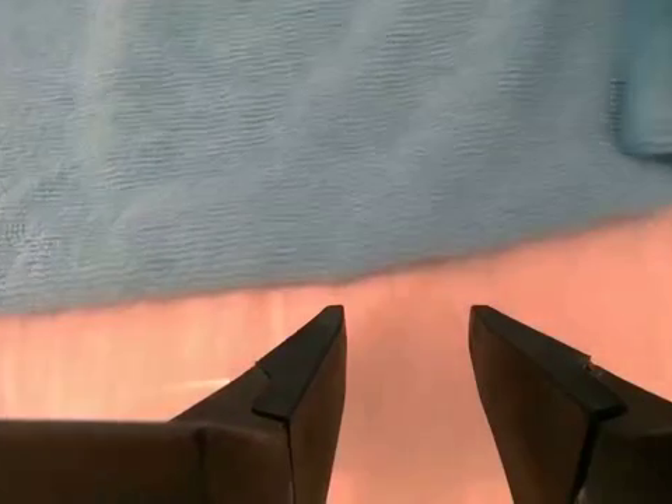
Tell me the sideways distance I'd have to cover to line up with the cloth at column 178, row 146. Measure in cm. Format: JSON Use signs: + is right. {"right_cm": -7.2}
Give the along-axis distance from the fingertip plane to the cloth. Measure in cm. Format: JSON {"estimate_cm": 5.4}
